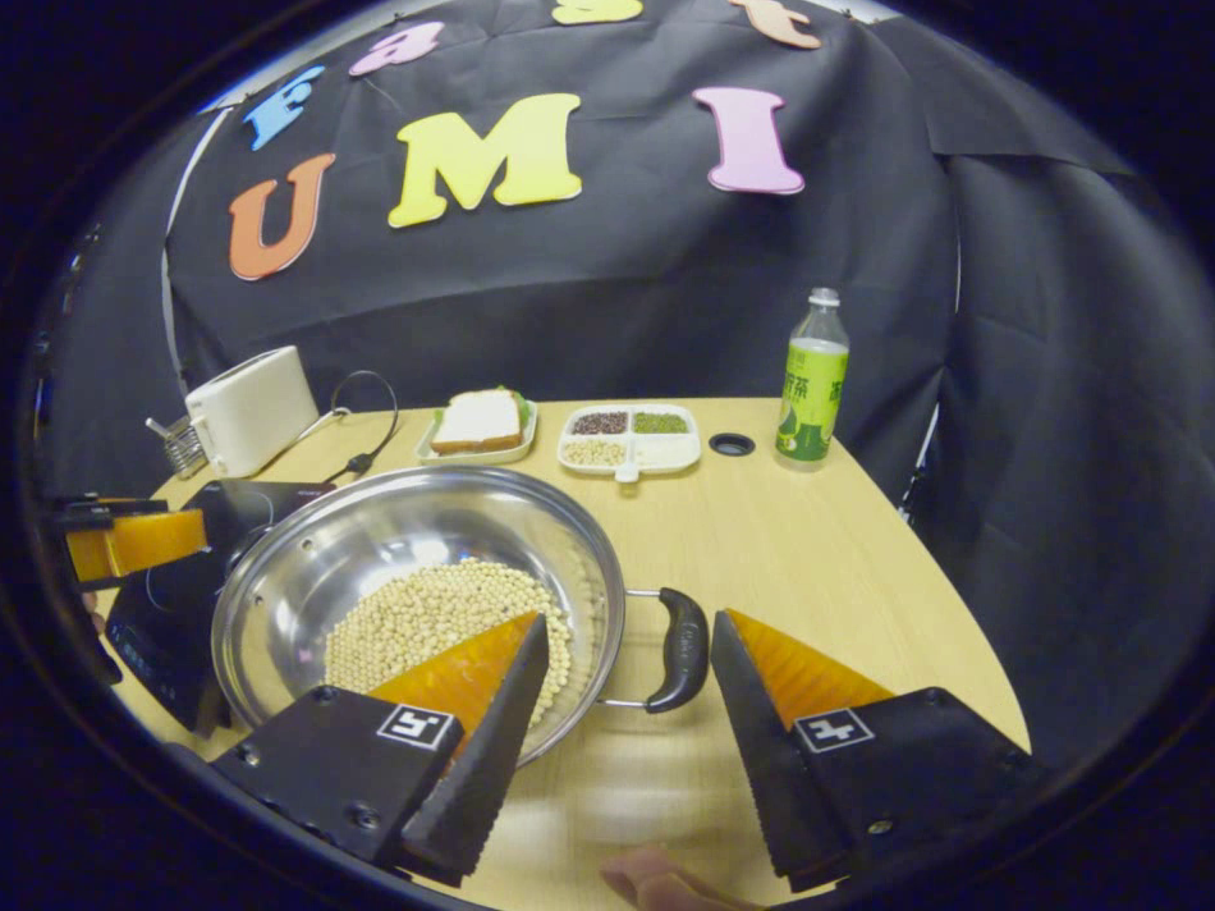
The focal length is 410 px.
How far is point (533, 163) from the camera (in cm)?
50.9
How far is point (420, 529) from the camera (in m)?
0.289
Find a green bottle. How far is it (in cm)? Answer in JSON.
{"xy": [816, 349], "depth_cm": 34.8}
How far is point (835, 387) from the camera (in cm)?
36.3
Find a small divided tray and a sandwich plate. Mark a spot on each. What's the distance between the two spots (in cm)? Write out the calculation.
Small divided tray: at (652, 452), depth ≈ 44.2 cm
Sandwich plate: at (425, 452), depth ≈ 45.9 cm
Difference in the image plane ≈ 27.5 cm
Depth difference = 45.9 - 44.2 = 1.7 cm
Straight-line distance = sqrt(difference in the image plane^2 + depth difference^2) = sqrt(27.5^2 + 1.7^2) = 27.6 cm
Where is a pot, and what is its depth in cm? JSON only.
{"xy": [425, 516], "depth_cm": 28.9}
